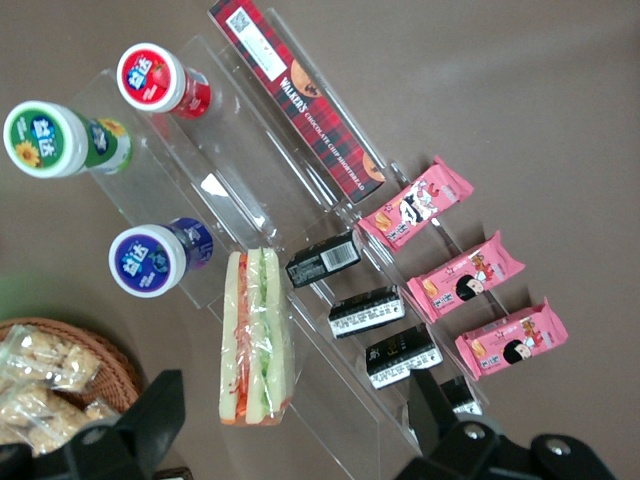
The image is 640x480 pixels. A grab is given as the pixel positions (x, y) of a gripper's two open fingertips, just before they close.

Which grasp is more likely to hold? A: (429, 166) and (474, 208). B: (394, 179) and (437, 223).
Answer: B

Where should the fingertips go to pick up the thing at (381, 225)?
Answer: [[394, 182], [431, 225]]

